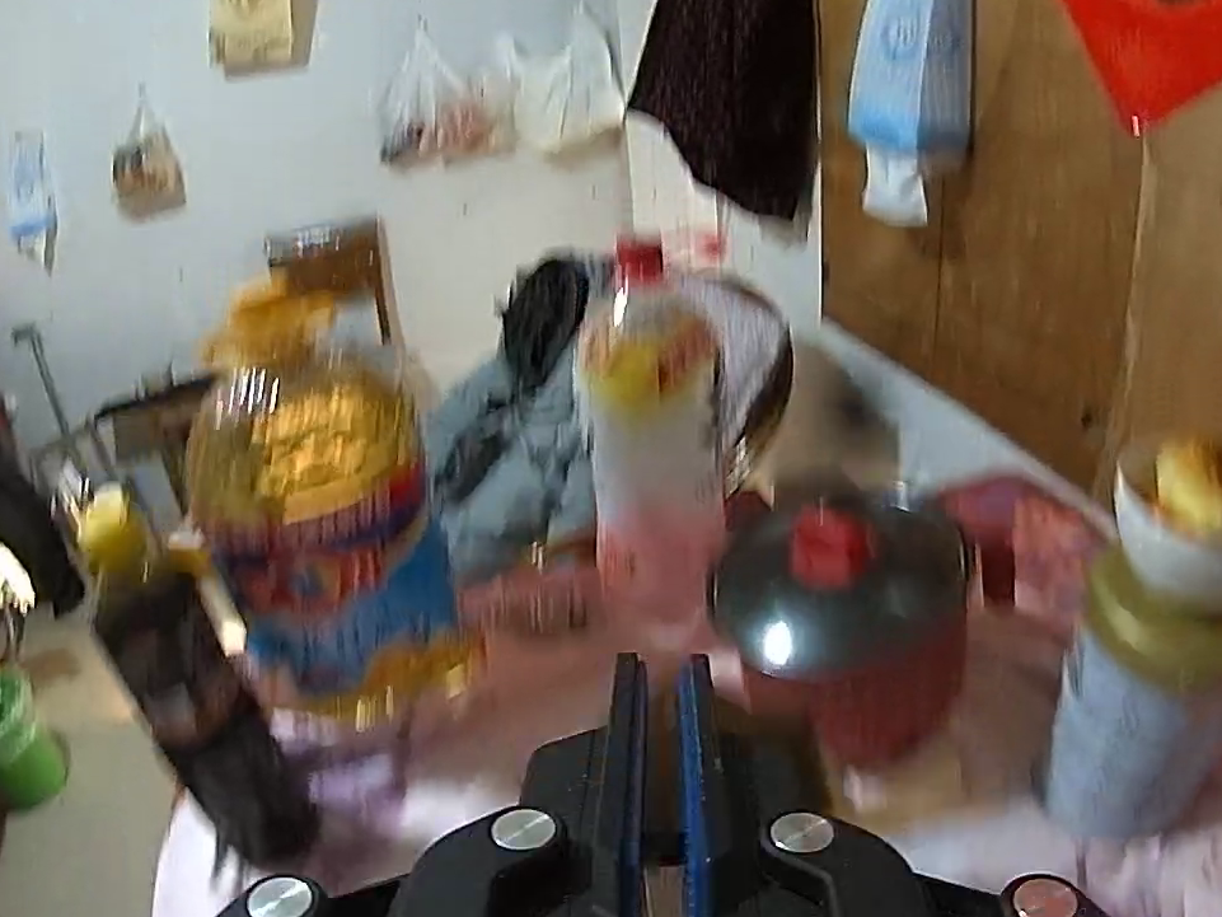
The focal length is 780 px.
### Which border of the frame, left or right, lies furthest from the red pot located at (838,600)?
left

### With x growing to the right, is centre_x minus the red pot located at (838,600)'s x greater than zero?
no

